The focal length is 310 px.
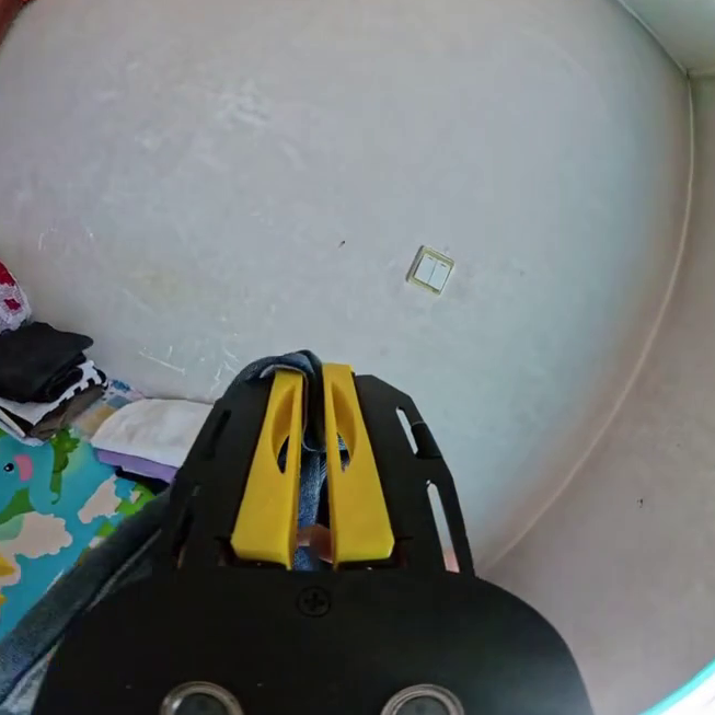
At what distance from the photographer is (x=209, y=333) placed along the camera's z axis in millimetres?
861

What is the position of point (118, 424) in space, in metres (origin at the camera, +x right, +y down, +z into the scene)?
(-0.626, 0.178, 0.643)

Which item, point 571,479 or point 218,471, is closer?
point 218,471

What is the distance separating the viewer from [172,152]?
0.67 metres

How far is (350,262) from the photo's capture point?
2.758 ft

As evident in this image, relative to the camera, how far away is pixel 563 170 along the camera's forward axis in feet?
2.65

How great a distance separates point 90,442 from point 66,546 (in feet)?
1.10

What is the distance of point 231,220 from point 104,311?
534 millimetres

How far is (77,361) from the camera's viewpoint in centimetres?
65.4

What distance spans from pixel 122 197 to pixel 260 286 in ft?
1.76

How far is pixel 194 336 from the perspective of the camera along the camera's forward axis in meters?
0.86

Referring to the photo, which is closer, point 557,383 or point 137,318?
point 137,318

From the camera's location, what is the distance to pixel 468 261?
0.88 m

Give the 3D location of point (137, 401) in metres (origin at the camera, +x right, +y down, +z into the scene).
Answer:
(-0.739, 0.148, 0.860)

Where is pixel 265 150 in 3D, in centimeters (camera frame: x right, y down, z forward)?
(-23.5, -57.4, 71.3)

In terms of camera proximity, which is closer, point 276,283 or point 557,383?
point 276,283

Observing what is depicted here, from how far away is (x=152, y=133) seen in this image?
2.085 ft

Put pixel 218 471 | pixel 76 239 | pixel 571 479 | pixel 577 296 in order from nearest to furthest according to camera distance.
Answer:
pixel 218 471, pixel 76 239, pixel 577 296, pixel 571 479

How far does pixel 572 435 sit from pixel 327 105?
152.2 cm

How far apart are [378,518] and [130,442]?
79.5 cm

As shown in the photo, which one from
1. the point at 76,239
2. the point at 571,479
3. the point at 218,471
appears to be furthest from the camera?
the point at 571,479

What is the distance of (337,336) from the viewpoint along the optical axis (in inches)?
35.72

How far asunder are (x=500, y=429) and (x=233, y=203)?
3.876 ft
